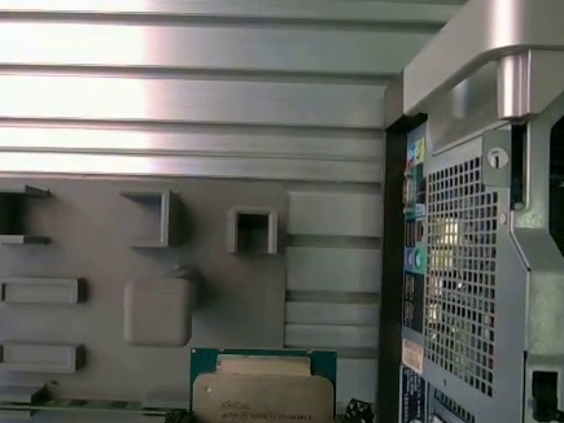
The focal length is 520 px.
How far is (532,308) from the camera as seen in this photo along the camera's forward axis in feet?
0.68

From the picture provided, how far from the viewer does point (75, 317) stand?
1.152ft

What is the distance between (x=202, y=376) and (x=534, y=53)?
181mm

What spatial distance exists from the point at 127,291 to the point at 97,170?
171mm

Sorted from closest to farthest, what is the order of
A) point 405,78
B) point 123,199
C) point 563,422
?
1. point 563,422
2. point 405,78
3. point 123,199

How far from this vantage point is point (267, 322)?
364 millimetres

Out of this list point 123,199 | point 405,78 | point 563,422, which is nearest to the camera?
point 563,422

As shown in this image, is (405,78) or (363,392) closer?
(405,78)

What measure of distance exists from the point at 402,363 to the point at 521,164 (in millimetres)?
176

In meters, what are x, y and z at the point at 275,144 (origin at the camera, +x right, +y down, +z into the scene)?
(-0.005, -0.048, 0.377)

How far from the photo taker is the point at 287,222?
14.68 inches

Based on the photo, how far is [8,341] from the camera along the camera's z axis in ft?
1.12

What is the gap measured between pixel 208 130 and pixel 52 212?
0.416 feet

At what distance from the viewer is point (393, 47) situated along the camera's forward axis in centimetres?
38.7

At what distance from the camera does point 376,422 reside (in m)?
0.36

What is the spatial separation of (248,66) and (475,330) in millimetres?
236

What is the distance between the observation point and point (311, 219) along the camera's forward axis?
375 mm

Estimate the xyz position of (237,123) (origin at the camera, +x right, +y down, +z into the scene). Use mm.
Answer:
(-33, -63, 376)

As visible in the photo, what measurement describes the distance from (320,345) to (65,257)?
0.19 meters

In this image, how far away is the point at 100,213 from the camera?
0.36 metres

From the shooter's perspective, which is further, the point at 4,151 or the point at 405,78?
the point at 4,151

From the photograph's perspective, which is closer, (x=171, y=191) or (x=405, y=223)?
(x=171, y=191)

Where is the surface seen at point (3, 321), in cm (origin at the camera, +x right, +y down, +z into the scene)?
(-19.9, 7.8, 34.5)
